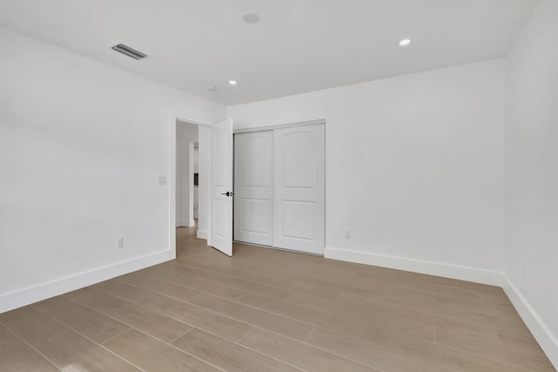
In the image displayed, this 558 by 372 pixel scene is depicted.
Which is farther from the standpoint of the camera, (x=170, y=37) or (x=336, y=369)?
(x=170, y=37)

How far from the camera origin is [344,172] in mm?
3727

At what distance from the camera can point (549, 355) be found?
5.46 feet

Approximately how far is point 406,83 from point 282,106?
72.6 inches

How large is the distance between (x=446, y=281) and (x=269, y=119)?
11.0 feet

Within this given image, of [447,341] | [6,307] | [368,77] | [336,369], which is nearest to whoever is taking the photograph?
[336,369]

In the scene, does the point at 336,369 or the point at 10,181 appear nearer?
the point at 336,369

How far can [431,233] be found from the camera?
3191 millimetres

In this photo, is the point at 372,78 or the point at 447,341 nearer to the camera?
the point at 447,341

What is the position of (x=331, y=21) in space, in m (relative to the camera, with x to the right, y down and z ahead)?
(0.44, -1.39, 2.17)

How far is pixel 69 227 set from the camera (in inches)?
106

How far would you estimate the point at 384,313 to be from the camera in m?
2.28

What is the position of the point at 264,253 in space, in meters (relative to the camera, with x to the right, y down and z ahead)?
(-0.23, 1.08, 4.10)

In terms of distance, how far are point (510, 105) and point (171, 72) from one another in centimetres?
382

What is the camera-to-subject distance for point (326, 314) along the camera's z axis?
7.36 feet

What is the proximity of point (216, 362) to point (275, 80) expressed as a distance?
3.19 metres

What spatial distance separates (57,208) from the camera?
2.61 m

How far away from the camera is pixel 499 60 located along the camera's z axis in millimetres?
2838

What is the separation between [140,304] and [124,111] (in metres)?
2.25

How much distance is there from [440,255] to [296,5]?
3124 mm

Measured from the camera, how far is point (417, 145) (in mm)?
3258

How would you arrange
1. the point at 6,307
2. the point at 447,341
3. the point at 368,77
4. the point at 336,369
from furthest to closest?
the point at 368,77, the point at 6,307, the point at 447,341, the point at 336,369

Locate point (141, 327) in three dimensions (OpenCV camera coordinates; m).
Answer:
(-1.09, 1.12, 2.04)
